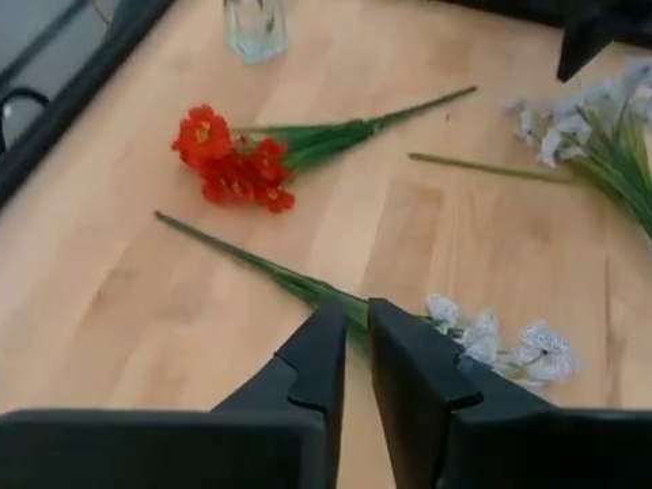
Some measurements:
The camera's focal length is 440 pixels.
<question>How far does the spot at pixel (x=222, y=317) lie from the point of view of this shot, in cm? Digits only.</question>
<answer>32.3</answer>
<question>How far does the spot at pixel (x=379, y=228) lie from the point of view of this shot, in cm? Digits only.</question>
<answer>37.0</answer>
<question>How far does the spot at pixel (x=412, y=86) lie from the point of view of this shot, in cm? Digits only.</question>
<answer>46.0</answer>
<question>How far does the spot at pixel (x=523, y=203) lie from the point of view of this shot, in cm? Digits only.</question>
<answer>39.4</answer>
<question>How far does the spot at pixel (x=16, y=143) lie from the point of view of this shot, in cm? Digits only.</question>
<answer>36.9</answer>
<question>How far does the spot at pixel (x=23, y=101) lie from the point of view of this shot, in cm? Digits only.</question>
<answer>130.9</answer>
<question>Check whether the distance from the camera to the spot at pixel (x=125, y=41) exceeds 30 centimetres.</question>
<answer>Yep.</answer>
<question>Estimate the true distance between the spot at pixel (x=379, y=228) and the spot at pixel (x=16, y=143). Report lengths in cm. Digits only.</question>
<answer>32.0</answer>
